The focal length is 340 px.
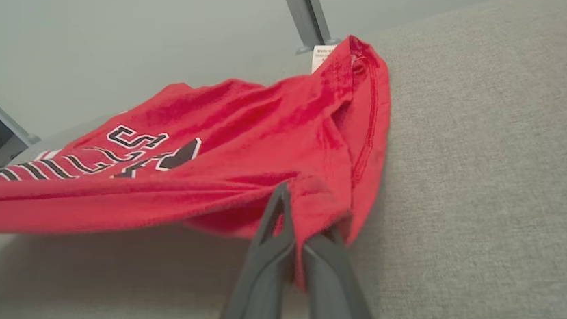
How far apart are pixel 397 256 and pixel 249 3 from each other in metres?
0.69

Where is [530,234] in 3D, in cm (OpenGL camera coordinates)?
(12.7, -3.9, -16.9)

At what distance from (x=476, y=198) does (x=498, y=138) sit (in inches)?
2.03

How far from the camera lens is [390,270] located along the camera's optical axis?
0.18 m

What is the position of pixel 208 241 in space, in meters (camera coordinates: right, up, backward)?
(-0.056, -0.061, -0.249)

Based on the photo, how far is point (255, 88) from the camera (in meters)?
0.35

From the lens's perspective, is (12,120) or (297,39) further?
(12,120)

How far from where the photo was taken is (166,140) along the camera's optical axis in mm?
341

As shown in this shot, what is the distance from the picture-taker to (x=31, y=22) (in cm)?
84.5

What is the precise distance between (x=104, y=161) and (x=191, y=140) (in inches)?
3.32

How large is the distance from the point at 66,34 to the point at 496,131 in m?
0.99

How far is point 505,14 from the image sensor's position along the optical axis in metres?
0.34

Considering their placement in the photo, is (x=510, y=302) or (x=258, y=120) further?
(x=258, y=120)

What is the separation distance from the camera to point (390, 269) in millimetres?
184

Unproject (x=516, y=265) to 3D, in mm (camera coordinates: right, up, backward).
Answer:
(115, -52, -162)

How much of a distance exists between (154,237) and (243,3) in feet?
2.01

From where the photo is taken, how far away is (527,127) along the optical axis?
213mm

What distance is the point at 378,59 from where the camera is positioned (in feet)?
1.02

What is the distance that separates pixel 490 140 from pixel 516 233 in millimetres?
70

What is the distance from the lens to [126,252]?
27.7cm

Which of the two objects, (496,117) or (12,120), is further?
(12,120)

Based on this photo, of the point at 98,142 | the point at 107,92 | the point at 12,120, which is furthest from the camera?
the point at 12,120

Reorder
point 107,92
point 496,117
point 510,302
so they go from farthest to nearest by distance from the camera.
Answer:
point 107,92 > point 496,117 > point 510,302
